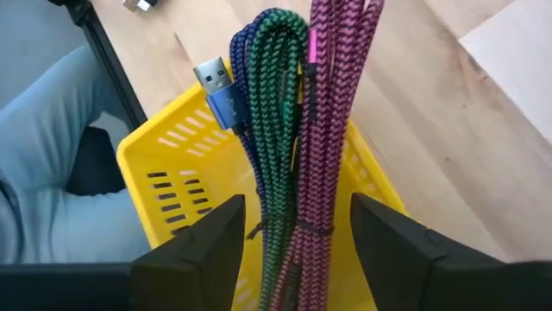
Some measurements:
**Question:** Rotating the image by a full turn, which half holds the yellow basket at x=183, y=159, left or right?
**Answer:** left

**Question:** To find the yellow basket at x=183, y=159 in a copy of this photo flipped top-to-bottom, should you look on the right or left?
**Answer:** left

